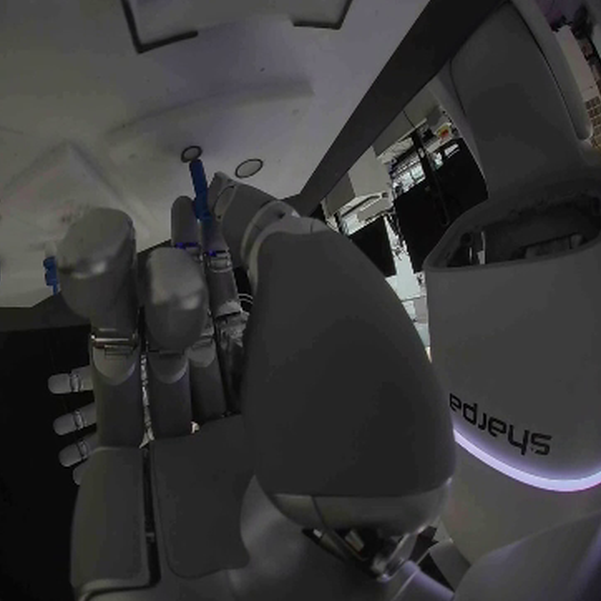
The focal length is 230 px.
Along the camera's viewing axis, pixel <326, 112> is 13.1 centimetres out.
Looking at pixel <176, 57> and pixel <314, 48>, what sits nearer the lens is pixel <176, 57>.
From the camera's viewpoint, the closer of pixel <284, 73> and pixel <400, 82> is pixel <284, 73>.
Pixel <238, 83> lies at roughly 8.1 centimetres from the camera.
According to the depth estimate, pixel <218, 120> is 9.2 centimetres from the camera.
